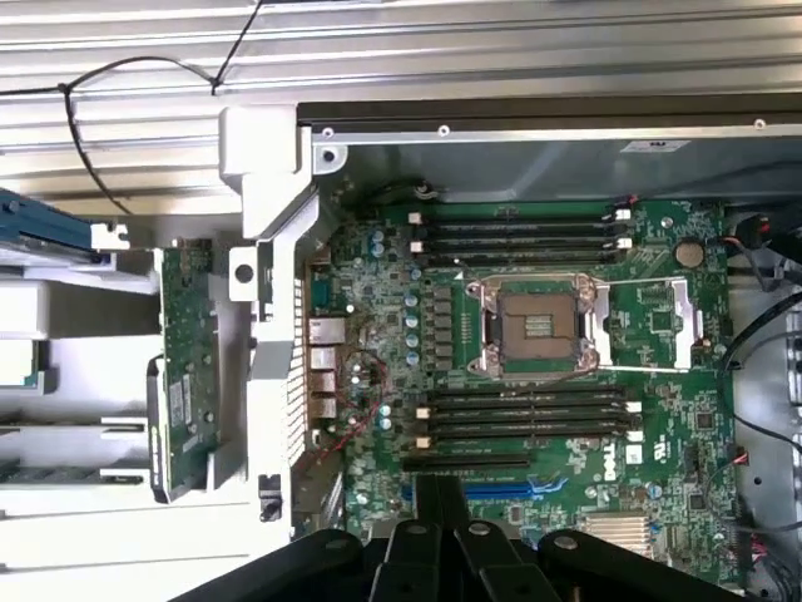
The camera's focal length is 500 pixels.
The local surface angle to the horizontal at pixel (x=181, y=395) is 84 deg.
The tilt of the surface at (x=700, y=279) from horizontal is 1 deg.
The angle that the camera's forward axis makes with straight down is 3 deg.
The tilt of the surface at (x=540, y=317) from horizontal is 3 deg.
